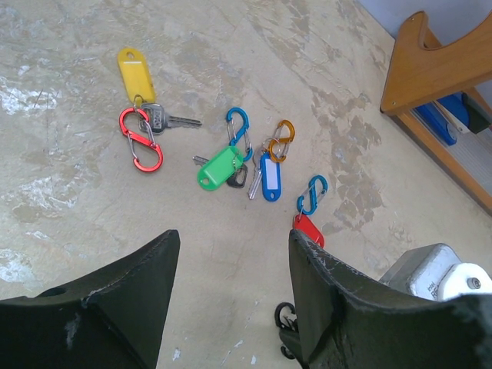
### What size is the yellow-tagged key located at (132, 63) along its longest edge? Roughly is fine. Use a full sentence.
The true length of the yellow-tagged key located at (132, 63), not its pixel size, is 44 mm.

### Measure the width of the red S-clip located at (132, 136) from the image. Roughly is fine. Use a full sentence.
Side to side, the width of the red S-clip located at (132, 136) is about 19 mm.

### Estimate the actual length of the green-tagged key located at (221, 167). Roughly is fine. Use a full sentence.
The estimated length of the green-tagged key located at (221, 167) is 48 mm.

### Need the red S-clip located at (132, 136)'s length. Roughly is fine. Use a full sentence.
The object referred to as the red S-clip located at (132, 136) is roughly 51 mm long.

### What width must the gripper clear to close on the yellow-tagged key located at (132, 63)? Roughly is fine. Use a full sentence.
The yellow-tagged key located at (132, 63) is roughly 22 mm across.

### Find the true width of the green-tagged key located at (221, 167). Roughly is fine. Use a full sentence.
The green-tagged key located at (221, 167) has a width of 21 mm.

